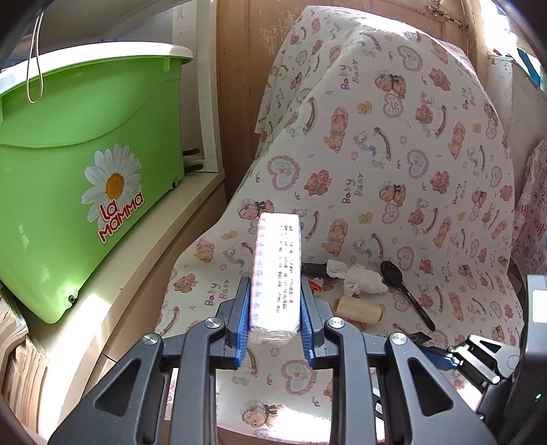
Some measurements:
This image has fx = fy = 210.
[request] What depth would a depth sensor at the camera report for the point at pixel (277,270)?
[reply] approximately 108 mm
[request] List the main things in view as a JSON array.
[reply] ["green tub", "patterned cloth", "black gripper fingers", "long pale pink patterned object", "black spoon", "crumpled white item", "beige block-like object", "wooden panel"]
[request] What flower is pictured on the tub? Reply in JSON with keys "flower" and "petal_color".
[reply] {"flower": "daisy", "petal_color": "white"}
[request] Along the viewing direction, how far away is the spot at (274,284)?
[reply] approximately 103 mm
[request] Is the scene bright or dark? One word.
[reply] Bright
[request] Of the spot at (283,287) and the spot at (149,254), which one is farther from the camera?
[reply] the spot at (149,254)
